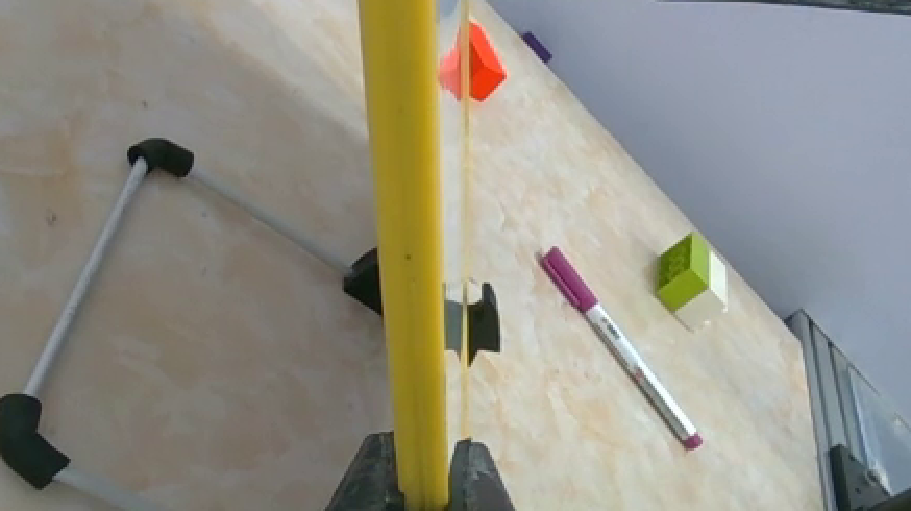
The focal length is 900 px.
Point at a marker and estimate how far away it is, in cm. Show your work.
Location: (555, 263)
Endpoints: (546, 252), (698, 446)
Span in pixels = √((698 − 546)² + (446 − 252)²) = 246 px
True span ≈ 14.2 cm
Depth = focal length × true span ÷ span in pixels = 900 × 14.2 ÷ 246 = 52.0 cm
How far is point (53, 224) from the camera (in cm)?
28.6
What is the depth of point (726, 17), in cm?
76.4
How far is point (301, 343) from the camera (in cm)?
33.8
